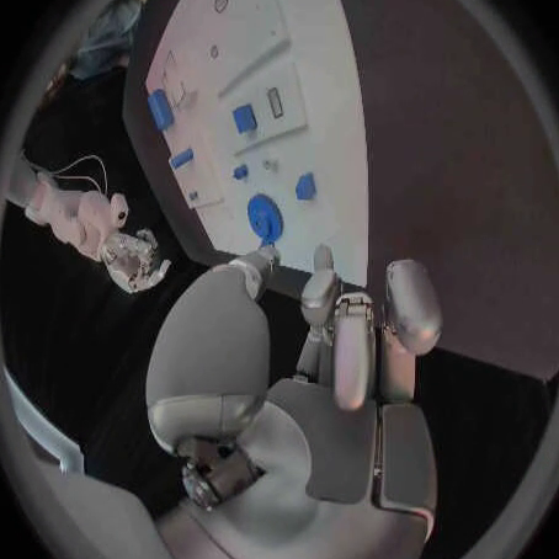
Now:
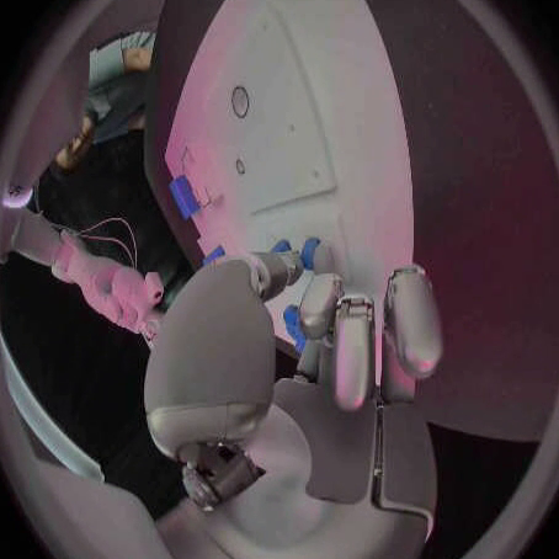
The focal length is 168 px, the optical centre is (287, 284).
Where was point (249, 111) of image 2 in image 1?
[227, 5]
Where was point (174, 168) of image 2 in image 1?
[153, 87]
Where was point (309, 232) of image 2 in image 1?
[269, 86]
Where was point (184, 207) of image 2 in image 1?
[158, 117]
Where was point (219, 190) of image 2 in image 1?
[194, 85]
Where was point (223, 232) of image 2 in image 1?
[193, 132]
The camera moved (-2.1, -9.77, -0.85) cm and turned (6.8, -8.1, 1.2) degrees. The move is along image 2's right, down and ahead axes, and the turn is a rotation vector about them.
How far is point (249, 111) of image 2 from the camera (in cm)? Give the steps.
In image 1: (227, 5)
Lens distortion: too large to triangulate
Depth by eye: about 10.5 cm
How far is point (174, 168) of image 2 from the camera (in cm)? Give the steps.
In image 1: (153, 87)
Lens distortion: too large to triangulate
Depth by eye: about 24.6 cm
